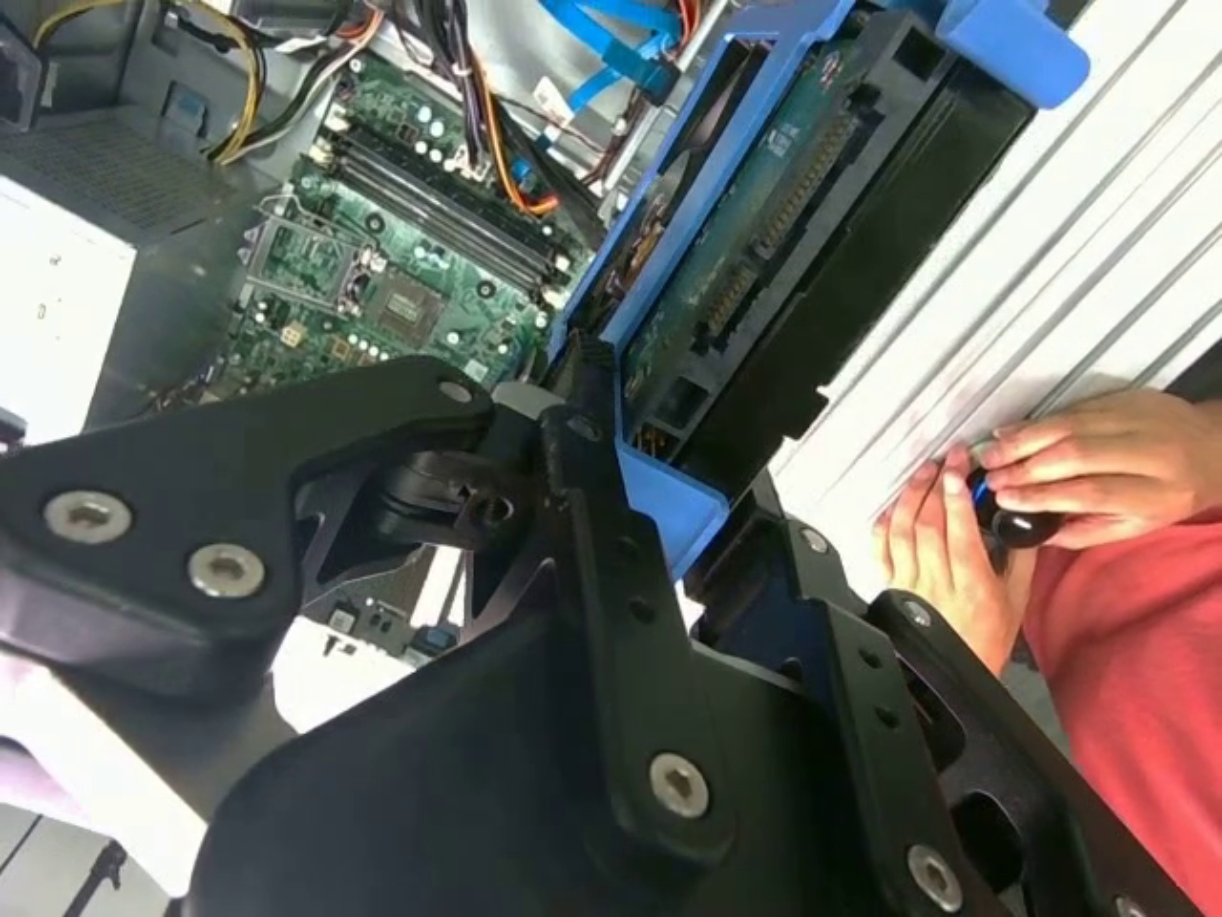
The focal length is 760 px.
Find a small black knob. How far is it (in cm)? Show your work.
Location: (1016, 530)
Edges: (970, 493), (1048, 540)
Size in pixels = sqrt((1048 - 970)^2 + (540 - 493)^2) = 91 px
True size ≈ 5.8 cm
Distance from the camera = focal length * true size / size in pixels = 760 * 5.8 / 91 = 48.4 cm
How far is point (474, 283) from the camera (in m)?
0.467
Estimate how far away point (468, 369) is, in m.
0.495
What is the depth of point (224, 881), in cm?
5.2
